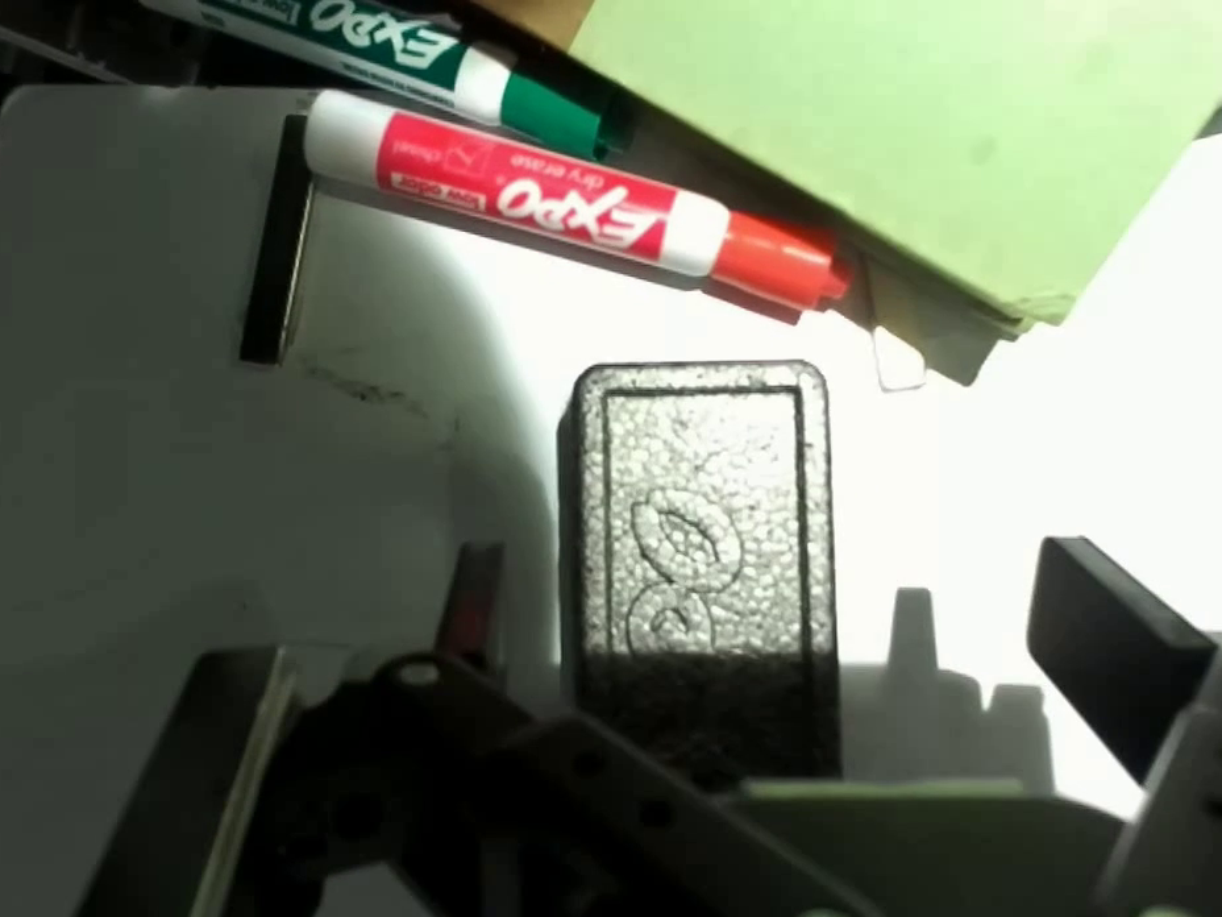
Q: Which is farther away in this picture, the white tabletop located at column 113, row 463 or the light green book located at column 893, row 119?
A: The white tabletop
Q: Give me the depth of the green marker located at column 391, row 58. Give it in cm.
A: 20 centimeters
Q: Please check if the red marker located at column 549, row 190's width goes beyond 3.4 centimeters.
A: No
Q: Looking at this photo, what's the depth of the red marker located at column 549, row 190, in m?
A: 0.20 meters
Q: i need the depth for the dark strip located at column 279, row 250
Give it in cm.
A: 22 centimeters
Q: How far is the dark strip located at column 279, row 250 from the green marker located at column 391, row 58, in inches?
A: 2 inches
